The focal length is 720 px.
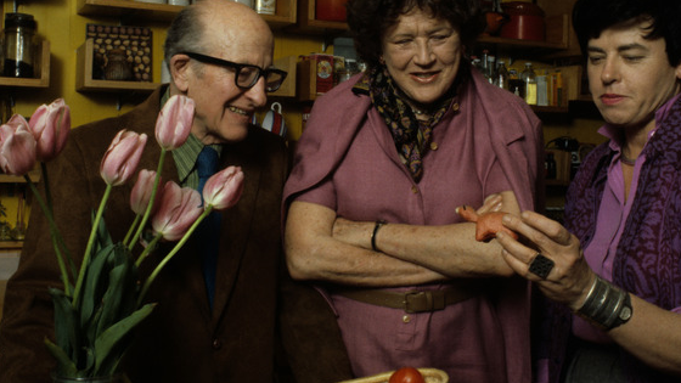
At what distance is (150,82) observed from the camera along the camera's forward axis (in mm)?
3148

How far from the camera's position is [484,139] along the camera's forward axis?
5.65 feet

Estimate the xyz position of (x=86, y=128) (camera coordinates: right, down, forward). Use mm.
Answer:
(-553, -138, 1551)

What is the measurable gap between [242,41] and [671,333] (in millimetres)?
1003

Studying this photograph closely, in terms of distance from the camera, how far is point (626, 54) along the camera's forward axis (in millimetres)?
1633

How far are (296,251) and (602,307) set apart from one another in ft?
2.20

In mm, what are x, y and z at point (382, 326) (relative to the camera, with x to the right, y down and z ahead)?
(94, 305, 1652)

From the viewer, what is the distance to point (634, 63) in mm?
1624

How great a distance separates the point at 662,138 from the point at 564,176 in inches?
104

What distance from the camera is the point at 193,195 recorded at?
2.95 ft

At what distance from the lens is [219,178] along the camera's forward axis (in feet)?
2.93

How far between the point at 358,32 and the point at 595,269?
0.78 meters

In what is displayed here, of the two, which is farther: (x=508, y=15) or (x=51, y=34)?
(x=508, y=15)

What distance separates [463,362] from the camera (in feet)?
5.46

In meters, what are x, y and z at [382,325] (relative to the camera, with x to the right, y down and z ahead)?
(0.09, 0.30, 1.65)

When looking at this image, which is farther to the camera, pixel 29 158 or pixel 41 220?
pixel 41 220

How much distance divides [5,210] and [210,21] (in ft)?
6.58

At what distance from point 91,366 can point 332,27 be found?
2.81m

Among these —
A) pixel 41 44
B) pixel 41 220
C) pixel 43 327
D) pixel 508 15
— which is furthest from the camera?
pixel 508 15

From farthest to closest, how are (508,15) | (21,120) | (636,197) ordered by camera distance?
(508,15), (636,197), (21,120)

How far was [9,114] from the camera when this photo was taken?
3.09 metres

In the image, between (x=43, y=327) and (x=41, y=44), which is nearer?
(x=43, y=327)

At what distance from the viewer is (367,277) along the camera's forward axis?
1.63 meters
